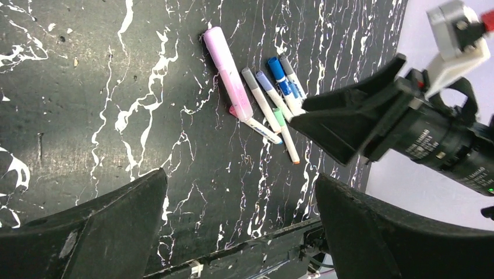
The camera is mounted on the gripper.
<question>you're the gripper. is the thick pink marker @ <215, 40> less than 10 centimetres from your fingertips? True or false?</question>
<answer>false</answer>
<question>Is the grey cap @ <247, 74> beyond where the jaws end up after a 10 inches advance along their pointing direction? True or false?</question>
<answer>false</answer>
